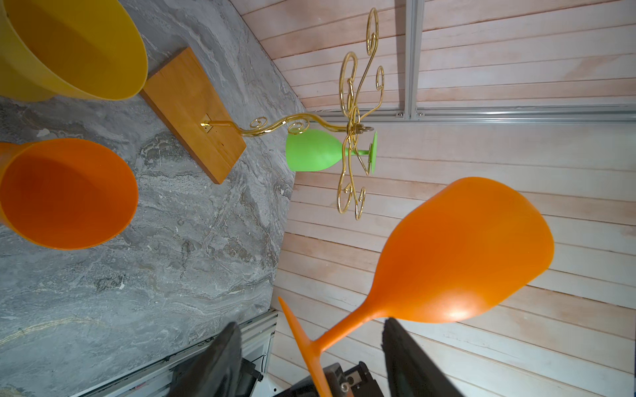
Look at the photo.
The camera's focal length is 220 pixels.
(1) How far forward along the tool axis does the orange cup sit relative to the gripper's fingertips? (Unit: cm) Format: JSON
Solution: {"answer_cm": 14.7}
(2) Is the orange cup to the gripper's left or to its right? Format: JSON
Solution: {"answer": "left"}
